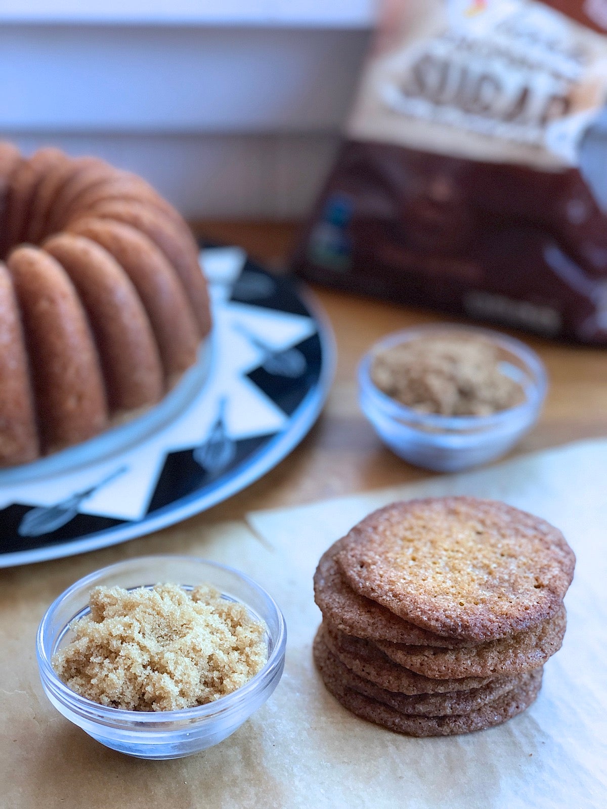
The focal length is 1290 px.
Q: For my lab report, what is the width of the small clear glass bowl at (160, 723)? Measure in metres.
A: ~0.08 metres
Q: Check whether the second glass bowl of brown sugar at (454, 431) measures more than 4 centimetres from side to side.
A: yes
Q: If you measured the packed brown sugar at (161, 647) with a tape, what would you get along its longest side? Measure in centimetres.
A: ~7 centimetres
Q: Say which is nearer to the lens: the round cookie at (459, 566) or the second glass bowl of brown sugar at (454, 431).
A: the round cookie
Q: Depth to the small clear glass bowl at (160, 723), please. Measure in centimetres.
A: ~42 centimetres
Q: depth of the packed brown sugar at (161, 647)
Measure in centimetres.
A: ~43 centimetres
